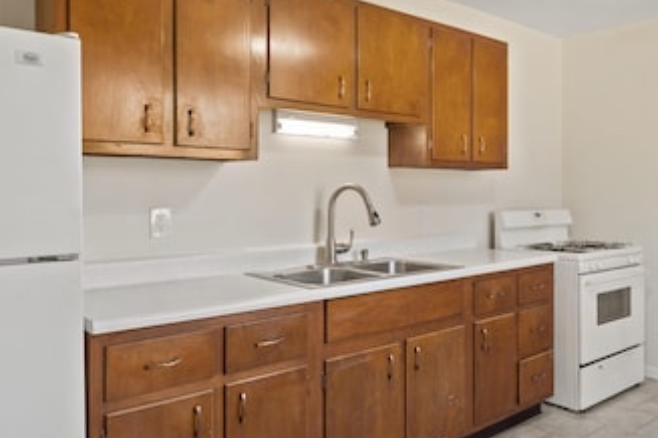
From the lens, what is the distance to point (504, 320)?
2976 mm

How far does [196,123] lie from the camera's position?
94.0 inches

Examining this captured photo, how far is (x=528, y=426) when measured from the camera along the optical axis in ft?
10.2

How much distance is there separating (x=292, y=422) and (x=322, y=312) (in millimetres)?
414

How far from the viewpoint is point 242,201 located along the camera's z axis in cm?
282

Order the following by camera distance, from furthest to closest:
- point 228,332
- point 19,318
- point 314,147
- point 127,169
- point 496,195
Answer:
point 496,195
point 314,147
point 127,169
point 228,332
point 19,318

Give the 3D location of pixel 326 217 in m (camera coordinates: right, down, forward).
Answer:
(0.01, -0.01, 3.06)

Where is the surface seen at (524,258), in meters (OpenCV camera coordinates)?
(1.11, 0.22, 3.16)

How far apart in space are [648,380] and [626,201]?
1242 millimetres

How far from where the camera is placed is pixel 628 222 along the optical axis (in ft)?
12.5

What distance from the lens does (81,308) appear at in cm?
184

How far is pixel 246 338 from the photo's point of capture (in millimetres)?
2154

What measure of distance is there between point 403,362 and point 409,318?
194 millimetres

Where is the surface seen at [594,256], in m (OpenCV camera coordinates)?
(1.58, 0.23, 3.22)

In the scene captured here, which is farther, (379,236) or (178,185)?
(379,236)

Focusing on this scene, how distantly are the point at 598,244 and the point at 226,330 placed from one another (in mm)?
2789

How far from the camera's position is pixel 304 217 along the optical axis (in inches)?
119

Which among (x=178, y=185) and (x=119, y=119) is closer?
(x=119, y=119)

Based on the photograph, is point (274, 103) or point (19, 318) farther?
point (274, 103)

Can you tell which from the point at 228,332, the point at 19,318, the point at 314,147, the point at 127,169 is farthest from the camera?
the point at 314,147

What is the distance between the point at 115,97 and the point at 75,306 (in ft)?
2.56

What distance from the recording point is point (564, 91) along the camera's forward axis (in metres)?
4.24

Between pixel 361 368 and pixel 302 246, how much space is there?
778 mm
